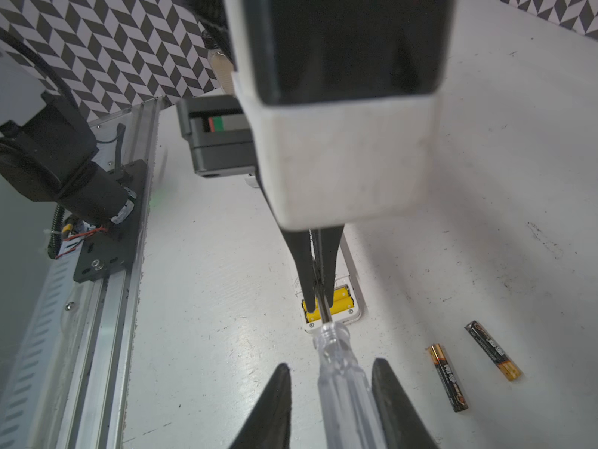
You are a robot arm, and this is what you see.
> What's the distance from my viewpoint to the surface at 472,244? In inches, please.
Approx. 9.1 in
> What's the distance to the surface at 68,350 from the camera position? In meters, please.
Approx. 0.281 m
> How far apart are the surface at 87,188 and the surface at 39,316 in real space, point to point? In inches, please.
Approx. 5.9 in
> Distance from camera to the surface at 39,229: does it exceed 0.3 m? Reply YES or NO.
YES
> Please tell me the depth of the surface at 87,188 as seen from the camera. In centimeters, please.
Approx. 32.1 cm
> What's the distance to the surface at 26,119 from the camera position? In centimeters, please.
Approx. 26.6 cm
